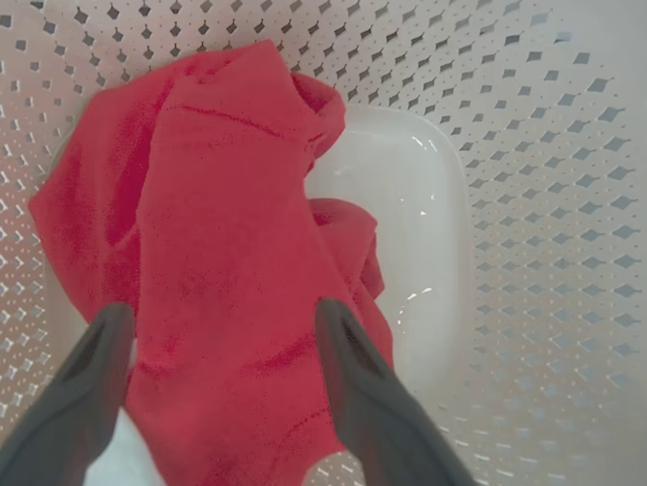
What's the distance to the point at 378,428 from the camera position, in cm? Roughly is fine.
7 centimeters
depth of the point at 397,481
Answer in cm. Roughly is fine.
7 centimeters
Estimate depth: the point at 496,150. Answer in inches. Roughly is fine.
9 inches
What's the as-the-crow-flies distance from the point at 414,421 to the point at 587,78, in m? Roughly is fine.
0.17 meters
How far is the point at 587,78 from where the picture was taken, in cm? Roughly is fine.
19 centimeters
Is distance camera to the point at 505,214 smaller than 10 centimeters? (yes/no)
no
